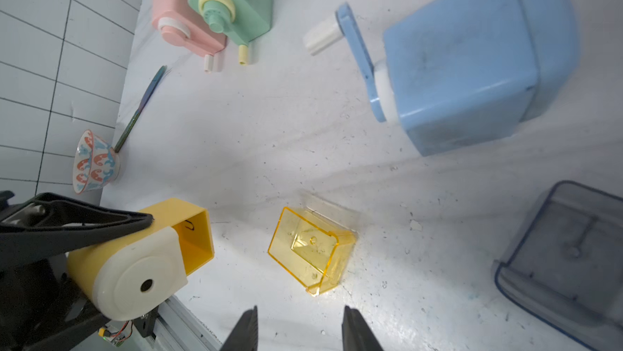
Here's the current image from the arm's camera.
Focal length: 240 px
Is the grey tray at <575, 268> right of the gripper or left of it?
Right

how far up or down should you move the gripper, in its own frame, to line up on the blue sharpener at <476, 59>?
Up 88 millimetres

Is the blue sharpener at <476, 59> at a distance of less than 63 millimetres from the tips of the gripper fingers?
No

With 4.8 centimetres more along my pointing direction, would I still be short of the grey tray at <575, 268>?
No

